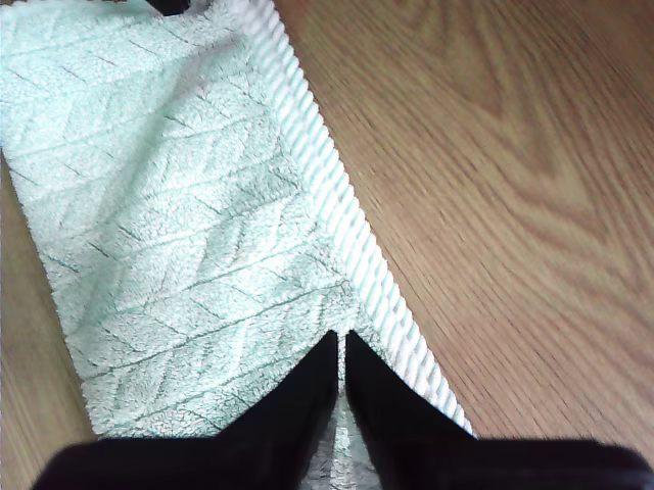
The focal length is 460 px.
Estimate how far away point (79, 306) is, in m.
0.20
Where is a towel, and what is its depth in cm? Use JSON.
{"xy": [175, 204], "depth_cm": 20.4}
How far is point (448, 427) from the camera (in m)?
0.08
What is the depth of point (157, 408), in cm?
19.4
